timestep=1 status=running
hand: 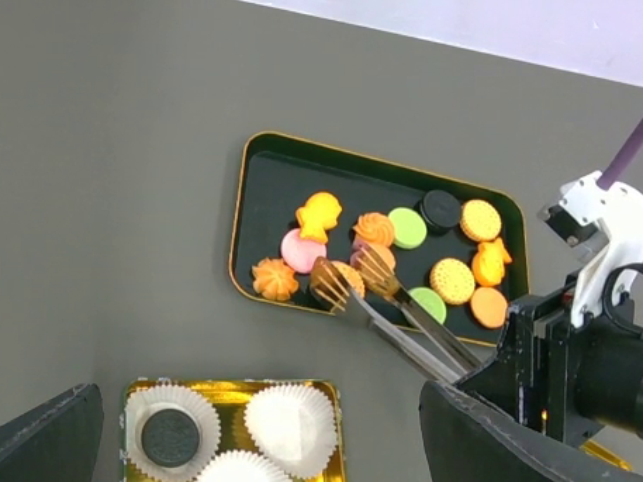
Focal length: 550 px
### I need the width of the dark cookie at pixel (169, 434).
The breadth of the dark cookie at pixel (169, 434) is about 4.5cm.

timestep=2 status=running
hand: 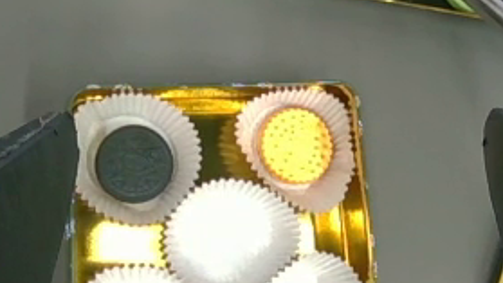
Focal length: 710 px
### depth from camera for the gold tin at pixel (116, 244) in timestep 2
In camera coordinates, the gold tin at pixel (116, 244) in timestep 2 has a depth of 40.2cm.

